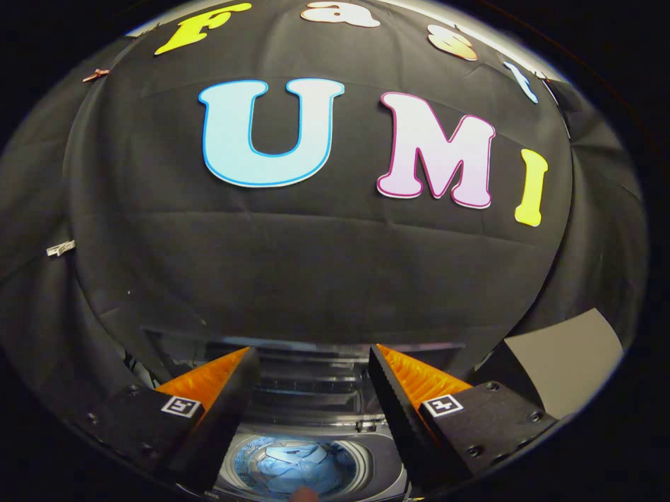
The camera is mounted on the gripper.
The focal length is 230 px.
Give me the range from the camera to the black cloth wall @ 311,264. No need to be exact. 22 inches
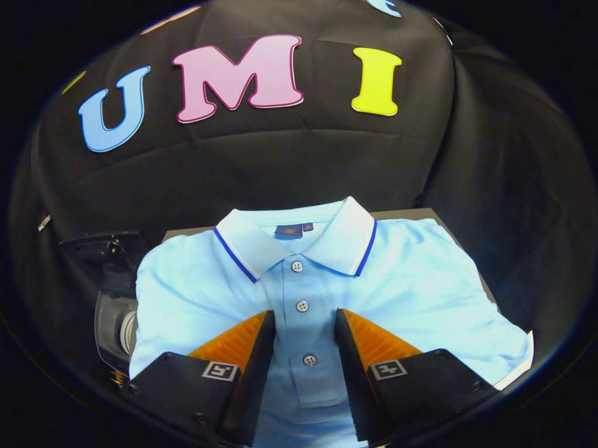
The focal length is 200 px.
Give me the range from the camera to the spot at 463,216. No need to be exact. 23 inches
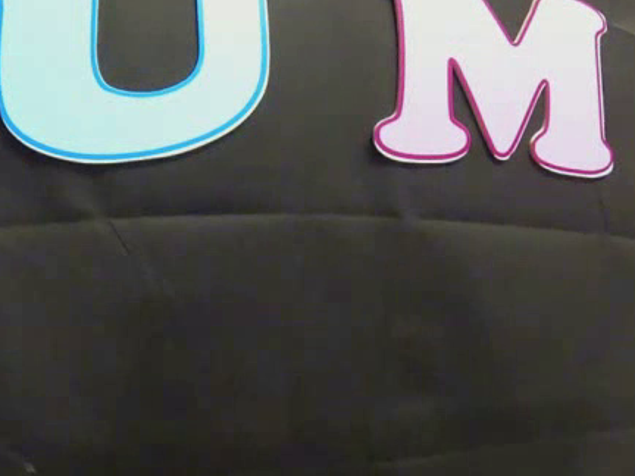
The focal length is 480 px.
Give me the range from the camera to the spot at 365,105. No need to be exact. 19 inches
